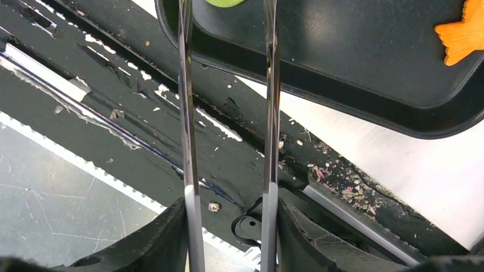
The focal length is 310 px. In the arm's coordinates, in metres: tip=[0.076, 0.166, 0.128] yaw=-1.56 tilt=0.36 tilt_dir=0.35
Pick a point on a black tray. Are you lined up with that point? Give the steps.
Black tray: at (362, 56)
Going straight down, the gripper lands at: (253, 105)
Offset right in the image ≈ 0.080 m
Offset up in the image ≈ 0.046 m
Image right, in the arm's axes = (cos(yaw), sin(yaw)) = (cos(-1.56), sin(-1.56)) = (0.011, -1.000)
Image up, in the arm's axes = (-sin(yaw), cos(yaw)) = (1.000, 0.011)
Move = offset right * image right + offset up * image up = 0.080 * (0.011, -1.000) + 0.046 * (1.000, 0.011) = (0.047, -0.079) m
Goal = tip + move = (0.076, 0.166) + (0.047, -0.079) = (0.123, 0.087) m
Length of the move = sqrt(0.047^2 + (-0.079)^2) = 0.092 m
Lined up (within 0.02 m)? 0.092 >= 0.02, so no
